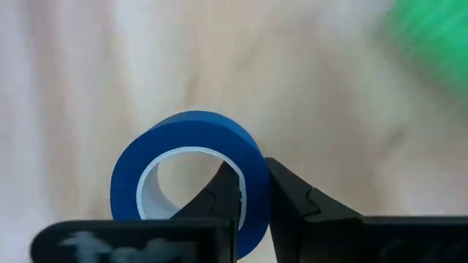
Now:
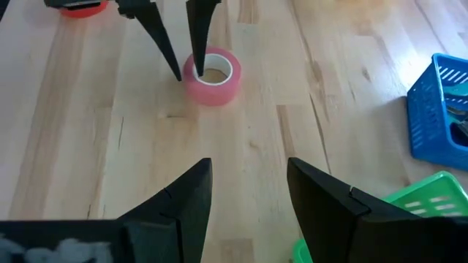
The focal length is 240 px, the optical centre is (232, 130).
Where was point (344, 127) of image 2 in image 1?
out of view
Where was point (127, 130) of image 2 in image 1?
out of view
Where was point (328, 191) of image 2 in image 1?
on the gripper
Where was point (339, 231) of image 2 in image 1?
on the gripper
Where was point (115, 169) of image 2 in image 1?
out of view
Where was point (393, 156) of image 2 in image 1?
out of view
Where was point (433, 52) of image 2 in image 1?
out of view
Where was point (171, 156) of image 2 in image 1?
out of view
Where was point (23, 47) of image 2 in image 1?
out of view
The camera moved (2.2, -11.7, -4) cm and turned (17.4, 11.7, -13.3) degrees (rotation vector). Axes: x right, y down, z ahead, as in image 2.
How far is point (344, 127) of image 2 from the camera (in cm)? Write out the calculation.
In image 1: out of view, so can't triangulate
Estimated depth ≈ 26.8 cm
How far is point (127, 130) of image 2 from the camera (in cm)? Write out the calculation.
In image 1: out of view, so can't triangulate
Estimated depth ≈ 24.0 cm
